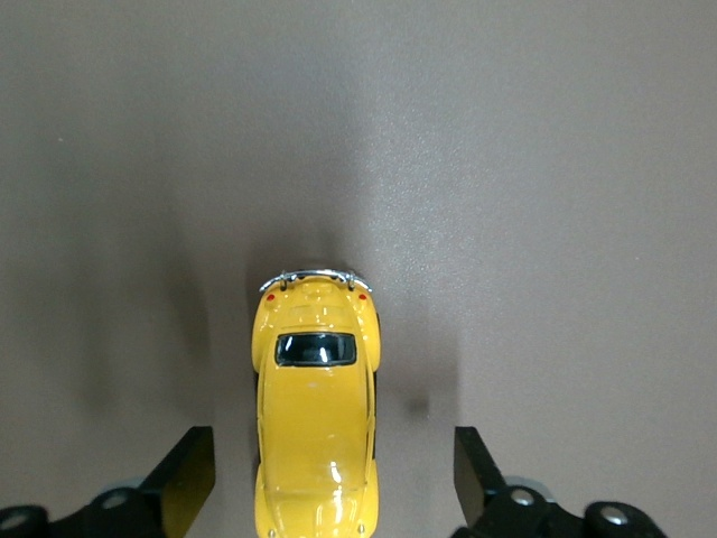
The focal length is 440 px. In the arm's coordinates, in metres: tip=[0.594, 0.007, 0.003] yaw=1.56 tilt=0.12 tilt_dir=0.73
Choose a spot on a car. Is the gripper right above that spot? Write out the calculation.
Car: at (314, 417)
Going straight down, the gripper lands at: (334, 438)
Gap right in the image ≈ -0.006 m
Gap up in the image ≈ 0.021 m
Image right, in the arm's axes = (cos(yaw), sin(yaw)) = (cos(1.56), sin(1.56)) = (0.011, 1.000)
Image up, in the arm's axes = (-sin(yaw), cos(yaw)) = (-1.000, 0.011)
Move = gap right × image right + gap up × image up = -0.006 × (0.011, 1.000) + 0.021 × (-1.000, 0.011) = (-0.021, -0.006) m
New position = tip + move = (0.594, 0.007) + (-0.021, -0.006) = (0.573, 0.001) m
Length of the move = √((-0.021)² + (-0.006)²) = 0.022 m
Lined up (within 0.02 m)? 0.022 ≥ 0.02, so no
